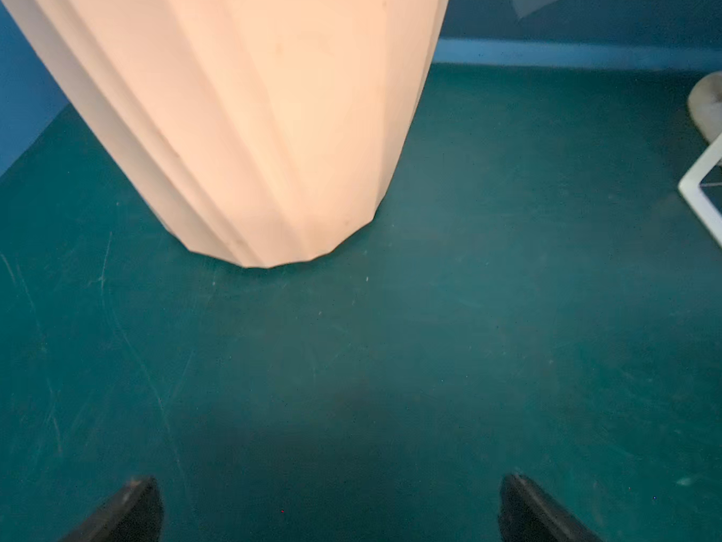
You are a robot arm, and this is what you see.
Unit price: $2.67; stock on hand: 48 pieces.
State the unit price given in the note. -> $2.67
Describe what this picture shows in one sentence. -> A pale peach, ribbed, pot-like object stands on a scratched dark green surface, with a blue wall behind it, part of a white object at the right edge and two dark gripper tips at the bottom.
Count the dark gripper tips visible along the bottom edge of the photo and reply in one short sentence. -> There are two dark gripper tips.
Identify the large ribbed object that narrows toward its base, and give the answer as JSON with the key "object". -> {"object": "peach flowerpot"}
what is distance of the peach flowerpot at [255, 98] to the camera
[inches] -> 3.9 inches
